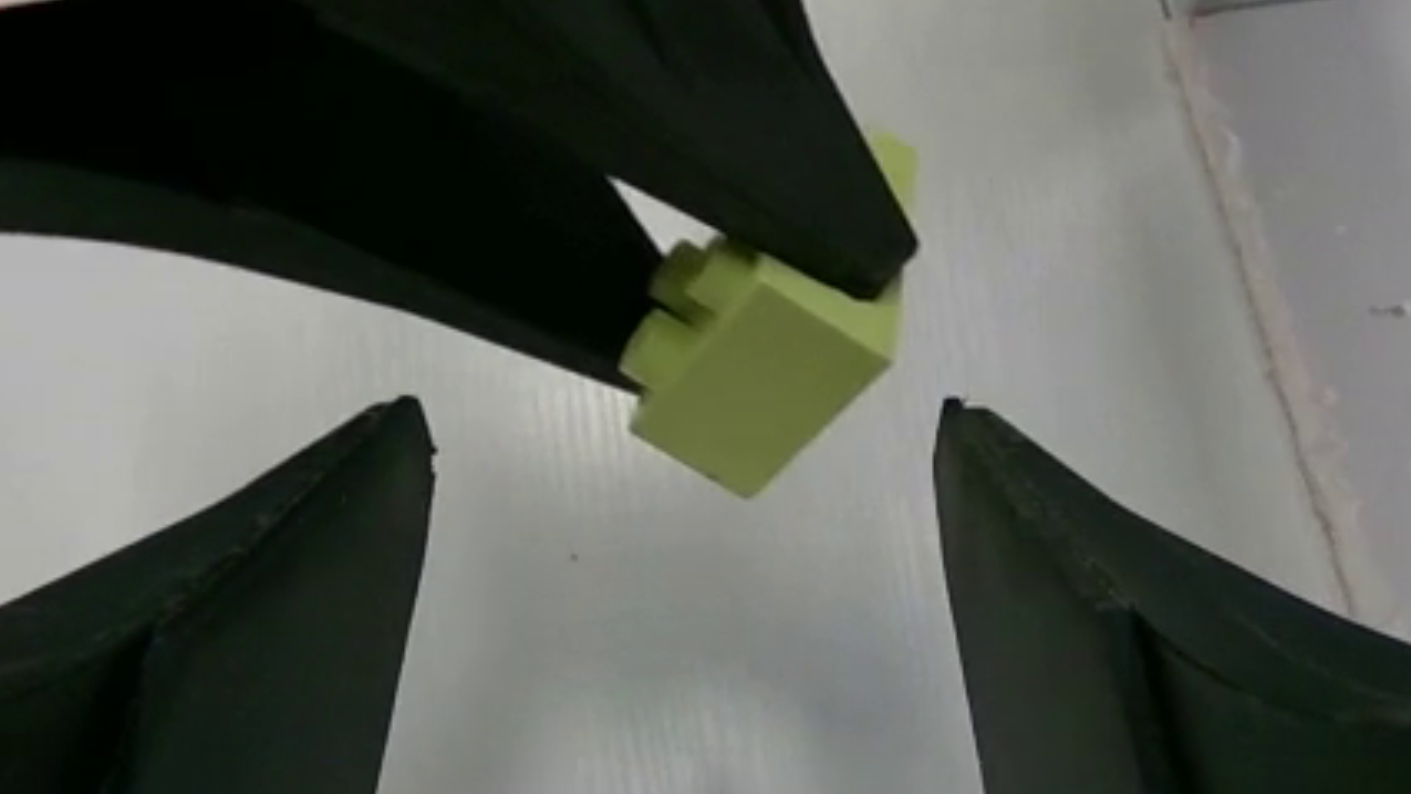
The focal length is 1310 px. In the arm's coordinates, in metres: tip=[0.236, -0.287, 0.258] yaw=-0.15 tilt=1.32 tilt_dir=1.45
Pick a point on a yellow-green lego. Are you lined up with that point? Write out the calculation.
Yellow-green lego: at (758, 353)
Where the gripper would land if lowered vertically: (697, 490)
Gap right in the picture ≈ 0.009 m
Gap up in the picture ≈ 0.012 m
Picture right, in the arm's axes = (cos(yaw), sin(yaw)) = (cos(-0.15), sin(-0.15)) = (0.989, -0.149)
Picture up, in the arm's axes = (-sin(yaw), cos(yaw)) = (0.149, 0.989)
Move = gap right × picture right + gap up × picture up = 0.009 × (0.989, -0.149) + 0.012 × (0.149, 0.989) = (0.011, 0.011) m
Goal = tip + move = (0.236, -0.287) + (0.011, 0.011) = (0.247, -0.276) m
Distance to move = √(0.011² + 0.011²) = 0.016 m
Lined up (within 0.02 m)? 0.016 < 0.02, so yes
